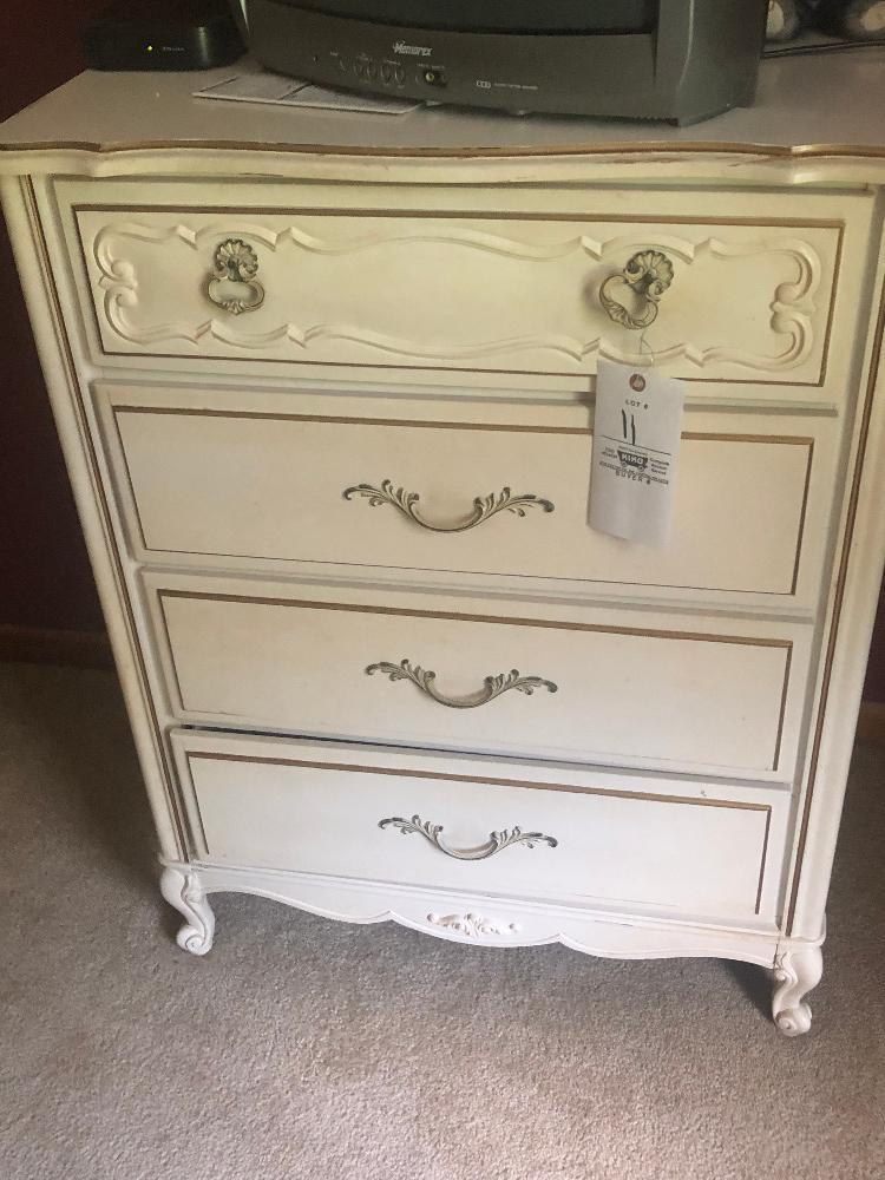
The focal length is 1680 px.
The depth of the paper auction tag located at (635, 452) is 159.1 cm.
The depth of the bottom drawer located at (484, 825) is 189.2 cm.
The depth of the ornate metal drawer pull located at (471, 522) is 166.2 cm.
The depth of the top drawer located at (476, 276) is 154.2 cm.
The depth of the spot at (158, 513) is 173.7 cm.
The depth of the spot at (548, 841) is 188.3 cm.
